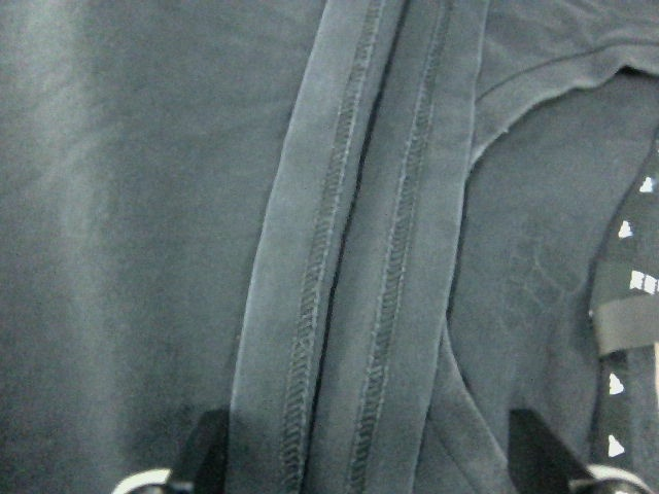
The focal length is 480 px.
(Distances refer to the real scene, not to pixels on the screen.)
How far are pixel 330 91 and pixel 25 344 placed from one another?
13.2cm

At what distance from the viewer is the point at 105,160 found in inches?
6.15

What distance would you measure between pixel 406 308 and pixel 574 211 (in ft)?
0.27

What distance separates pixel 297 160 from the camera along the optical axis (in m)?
0.17

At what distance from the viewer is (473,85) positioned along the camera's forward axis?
197 millimetres

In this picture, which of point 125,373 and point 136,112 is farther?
point 136,112

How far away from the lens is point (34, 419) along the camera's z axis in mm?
131

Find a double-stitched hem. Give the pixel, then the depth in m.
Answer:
[350, 257], 0.160 m

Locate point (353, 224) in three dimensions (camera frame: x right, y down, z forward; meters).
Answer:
(0.008, -0.007, 0.165)

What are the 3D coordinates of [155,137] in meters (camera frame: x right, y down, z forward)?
(-0.060, -0.037, 0.165)

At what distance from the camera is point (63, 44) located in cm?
16.5

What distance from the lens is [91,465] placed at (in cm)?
12.7

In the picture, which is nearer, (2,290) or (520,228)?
(2,290)

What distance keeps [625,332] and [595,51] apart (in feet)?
0.43

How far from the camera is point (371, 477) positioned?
138 mm

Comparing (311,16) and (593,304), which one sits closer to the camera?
(593,304)

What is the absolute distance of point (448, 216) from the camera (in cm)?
16.9

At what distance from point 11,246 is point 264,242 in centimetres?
7.8
